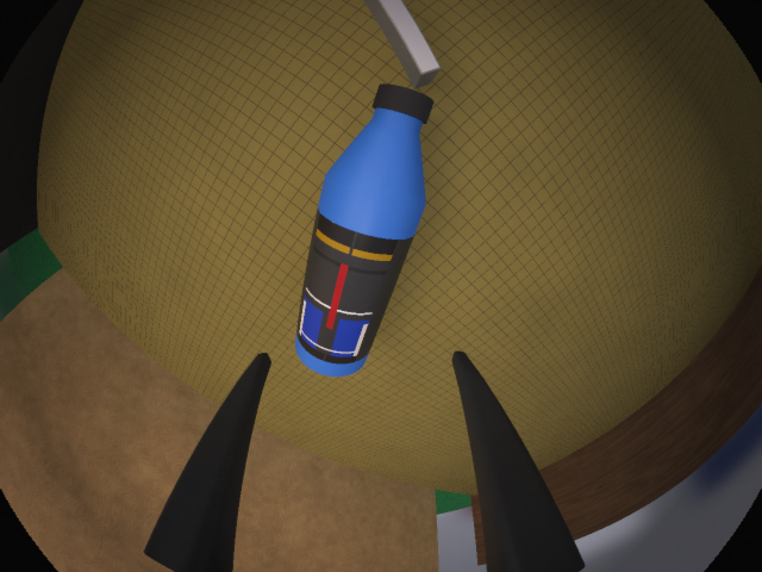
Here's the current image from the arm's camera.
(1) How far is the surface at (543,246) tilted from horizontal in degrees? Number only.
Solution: 0
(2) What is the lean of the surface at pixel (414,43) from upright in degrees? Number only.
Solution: 89
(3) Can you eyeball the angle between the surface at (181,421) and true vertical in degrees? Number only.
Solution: 0
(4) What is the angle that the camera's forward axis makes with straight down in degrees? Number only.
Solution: 31
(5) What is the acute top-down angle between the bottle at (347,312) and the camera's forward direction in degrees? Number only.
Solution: 13
